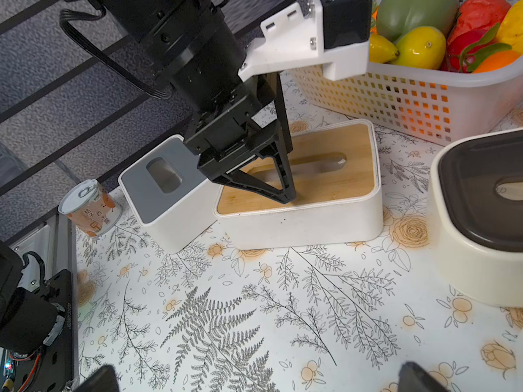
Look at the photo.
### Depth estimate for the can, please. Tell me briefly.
472 millimetres.

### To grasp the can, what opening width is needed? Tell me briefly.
94 millimetres, roughly.

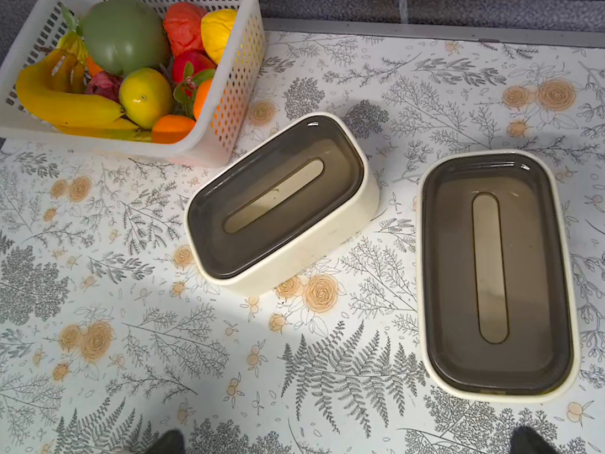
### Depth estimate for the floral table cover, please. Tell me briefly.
465 millimetres.

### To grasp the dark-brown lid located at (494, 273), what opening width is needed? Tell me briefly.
109 millimetres, roughly.

